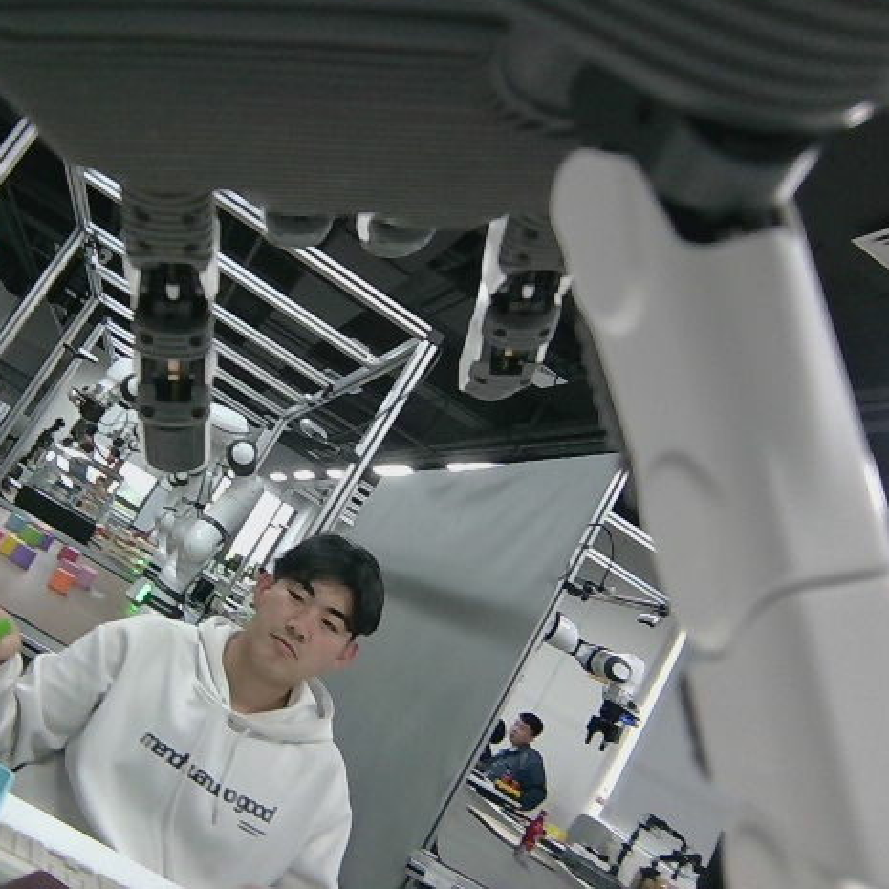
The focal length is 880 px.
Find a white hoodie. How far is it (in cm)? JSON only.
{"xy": [222, 798], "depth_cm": 133.8}
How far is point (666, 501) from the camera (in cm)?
7.5
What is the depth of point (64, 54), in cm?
8.3
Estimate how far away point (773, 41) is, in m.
0.064
